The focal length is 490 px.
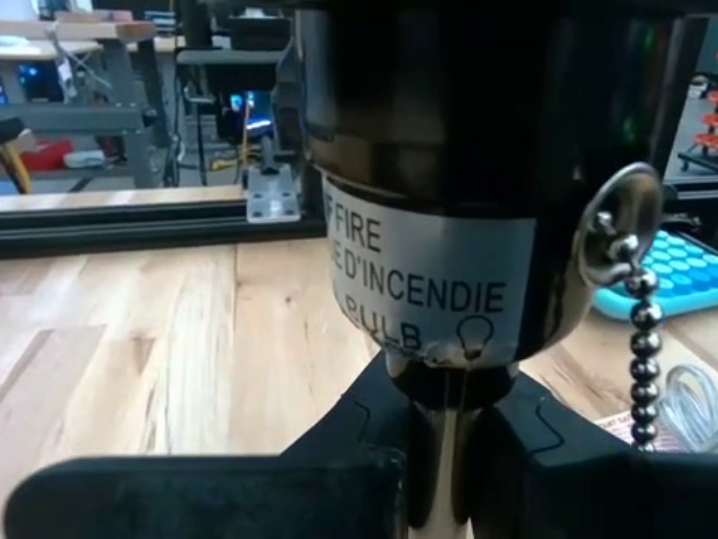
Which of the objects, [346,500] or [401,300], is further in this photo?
[401,300]

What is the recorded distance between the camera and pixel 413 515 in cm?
7.8

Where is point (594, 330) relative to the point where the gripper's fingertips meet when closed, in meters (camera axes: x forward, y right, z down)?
(0.201, 0.139, 0.020)

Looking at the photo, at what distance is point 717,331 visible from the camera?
11.58 inches

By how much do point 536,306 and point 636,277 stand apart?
0.045 feet

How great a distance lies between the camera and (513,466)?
62 millimetres

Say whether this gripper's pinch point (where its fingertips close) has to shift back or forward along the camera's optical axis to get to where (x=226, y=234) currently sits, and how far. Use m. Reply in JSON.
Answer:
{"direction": "forward", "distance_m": 0.304}

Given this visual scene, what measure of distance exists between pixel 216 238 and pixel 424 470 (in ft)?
1.202

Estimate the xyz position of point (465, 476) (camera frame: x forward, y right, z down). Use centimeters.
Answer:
(7.6, 1.7, 3.3)

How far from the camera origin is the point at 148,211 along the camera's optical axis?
0.434 m

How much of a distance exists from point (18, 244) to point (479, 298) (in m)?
0.446

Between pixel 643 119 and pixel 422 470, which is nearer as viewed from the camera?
pixel 643 119

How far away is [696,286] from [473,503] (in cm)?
31.6

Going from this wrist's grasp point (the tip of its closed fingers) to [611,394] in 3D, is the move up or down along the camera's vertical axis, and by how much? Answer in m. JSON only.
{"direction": "down", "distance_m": 0.049}

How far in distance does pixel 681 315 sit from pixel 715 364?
5.6 centimetres

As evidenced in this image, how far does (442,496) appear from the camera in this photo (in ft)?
0.250

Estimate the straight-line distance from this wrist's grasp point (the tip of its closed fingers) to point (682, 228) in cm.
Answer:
48.0

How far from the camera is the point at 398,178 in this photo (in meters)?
0.057

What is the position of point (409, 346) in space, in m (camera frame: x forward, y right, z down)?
(0.065, 0.007, 0.010)

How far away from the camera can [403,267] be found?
6.1cm

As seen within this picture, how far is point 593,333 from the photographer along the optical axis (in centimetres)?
30.7

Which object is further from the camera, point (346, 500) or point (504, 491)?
point (504, 491)

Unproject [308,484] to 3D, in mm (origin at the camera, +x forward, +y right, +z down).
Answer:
(35, -4, 16)

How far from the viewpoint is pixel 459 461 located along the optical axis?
0.243 feet

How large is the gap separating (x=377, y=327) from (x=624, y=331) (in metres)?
0.298
